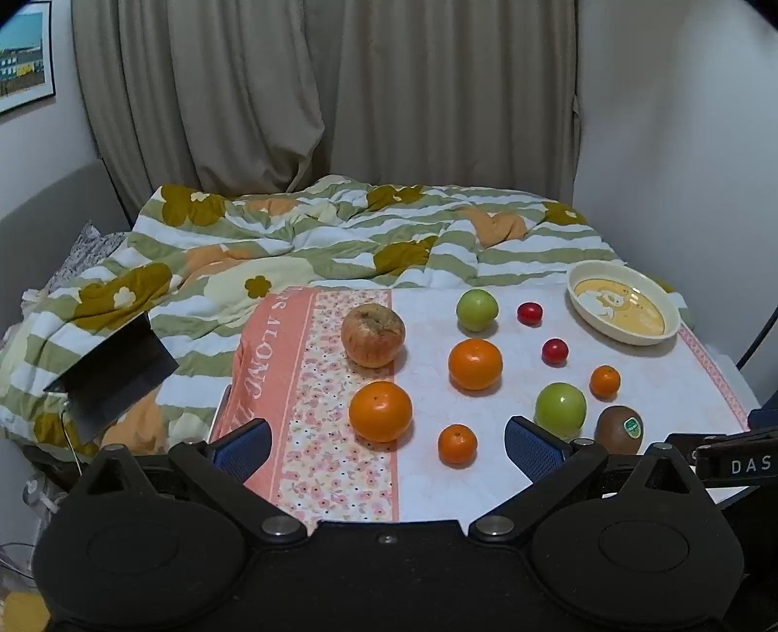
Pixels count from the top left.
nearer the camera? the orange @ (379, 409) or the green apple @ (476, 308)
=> The nearer one is the orange.
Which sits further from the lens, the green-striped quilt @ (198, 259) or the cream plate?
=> The farther one is the green-striped quilt.
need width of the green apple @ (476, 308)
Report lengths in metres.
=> Looks like 0.054m.
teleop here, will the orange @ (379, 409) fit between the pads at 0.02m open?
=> Nope.
